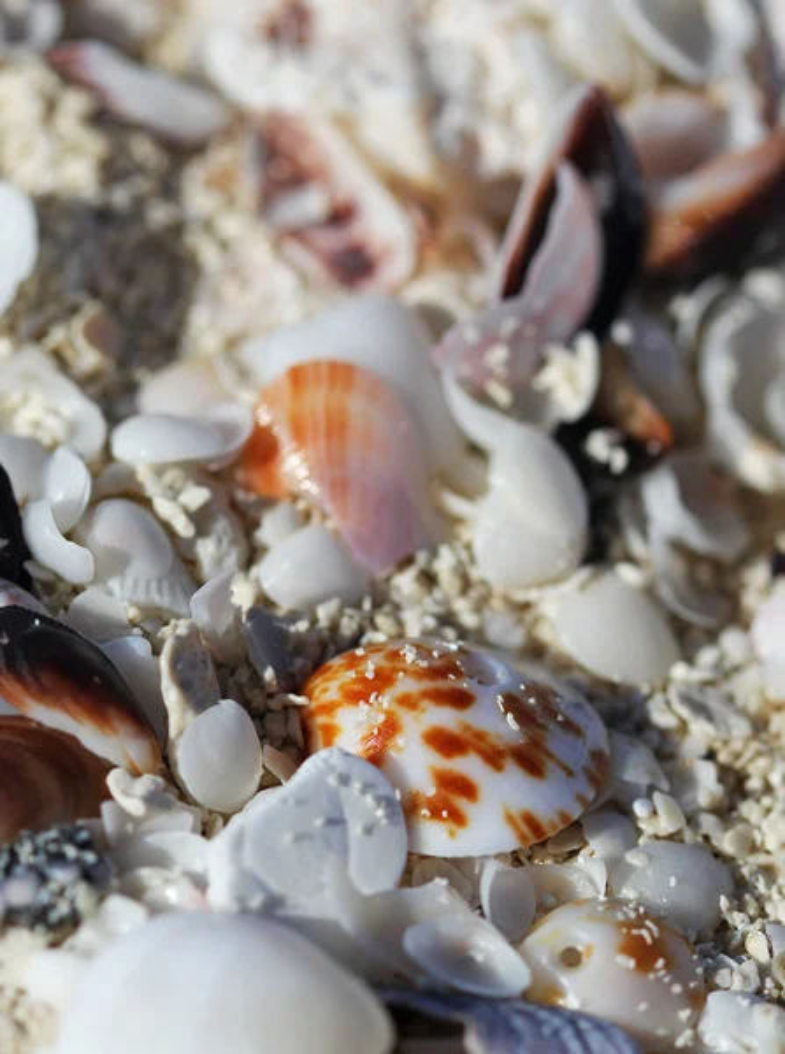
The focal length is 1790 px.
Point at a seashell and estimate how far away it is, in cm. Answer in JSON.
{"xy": [462, 742], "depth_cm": 12.5}
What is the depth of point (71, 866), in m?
0.114
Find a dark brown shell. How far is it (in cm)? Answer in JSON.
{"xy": [615, 206], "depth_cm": 15.6}
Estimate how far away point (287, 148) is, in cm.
16.5
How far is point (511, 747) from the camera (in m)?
0.125
